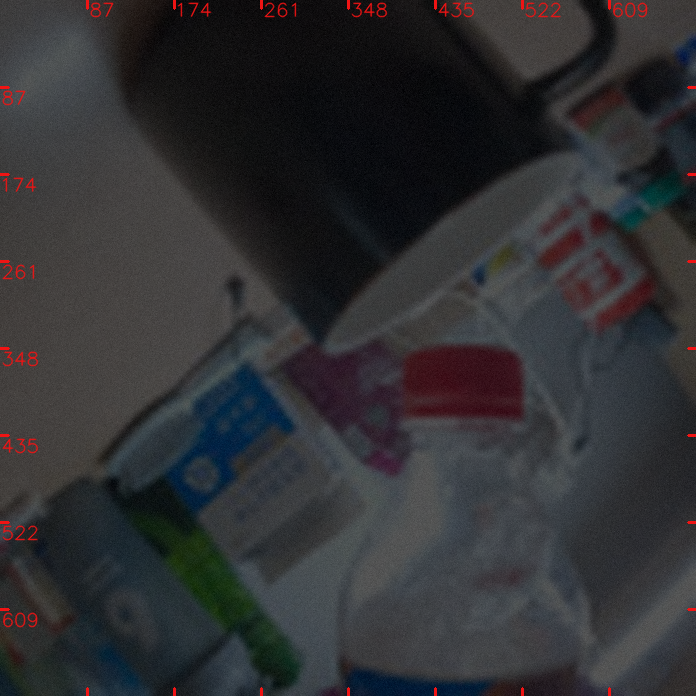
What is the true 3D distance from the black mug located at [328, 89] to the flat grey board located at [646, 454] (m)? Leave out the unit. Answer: 0.796
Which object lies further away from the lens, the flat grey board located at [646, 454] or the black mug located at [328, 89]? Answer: flat grey board
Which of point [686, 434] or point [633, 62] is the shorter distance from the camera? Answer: point [633, 62]
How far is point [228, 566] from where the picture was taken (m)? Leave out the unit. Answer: 0.508
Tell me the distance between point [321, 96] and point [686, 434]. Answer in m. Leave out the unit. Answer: 0.847
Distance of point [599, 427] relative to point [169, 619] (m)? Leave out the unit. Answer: 0.623
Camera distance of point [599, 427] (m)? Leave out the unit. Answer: 0.757
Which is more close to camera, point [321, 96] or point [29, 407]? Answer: point [321, 96]
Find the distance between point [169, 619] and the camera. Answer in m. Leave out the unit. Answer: 0.399
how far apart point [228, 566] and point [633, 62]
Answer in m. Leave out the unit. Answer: 0.584
